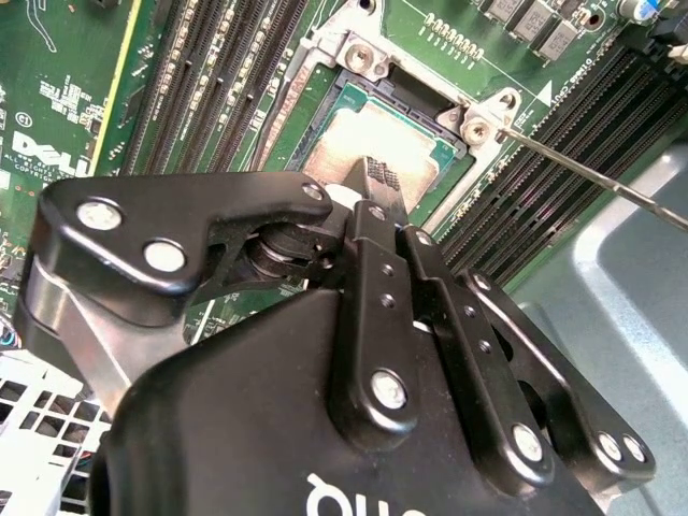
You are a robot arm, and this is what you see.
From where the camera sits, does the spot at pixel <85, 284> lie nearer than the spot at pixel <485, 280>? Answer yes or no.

yes

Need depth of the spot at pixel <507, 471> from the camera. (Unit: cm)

6.7

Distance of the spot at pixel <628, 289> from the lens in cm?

15.4

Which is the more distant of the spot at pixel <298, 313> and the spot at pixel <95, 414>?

spot at pixel <95, 414>

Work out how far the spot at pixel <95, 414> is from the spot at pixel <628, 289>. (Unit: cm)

27.5

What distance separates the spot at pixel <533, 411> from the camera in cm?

10.8

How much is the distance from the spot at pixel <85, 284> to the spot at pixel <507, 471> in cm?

7.4

